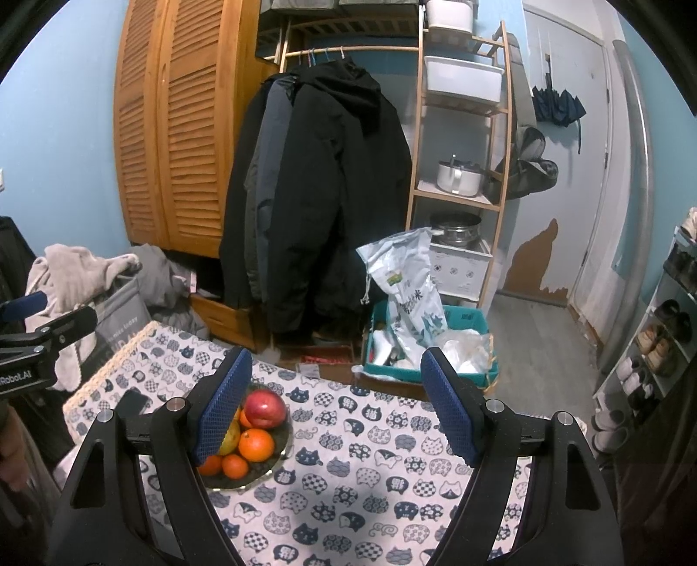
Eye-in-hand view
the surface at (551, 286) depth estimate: 1.41 m
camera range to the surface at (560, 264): 1.33 m
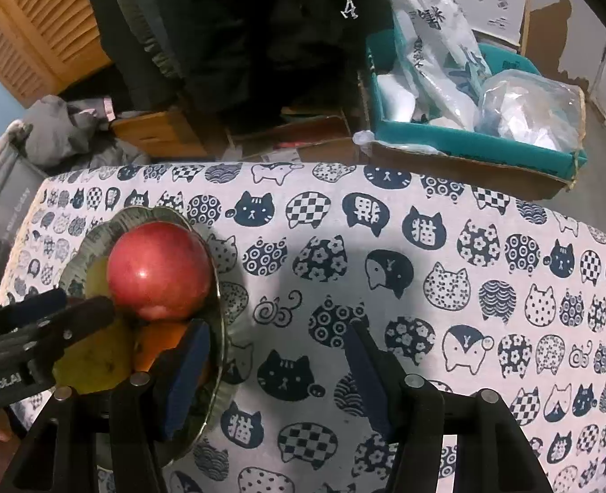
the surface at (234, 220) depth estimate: 0.25 m
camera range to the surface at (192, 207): 0.26 m
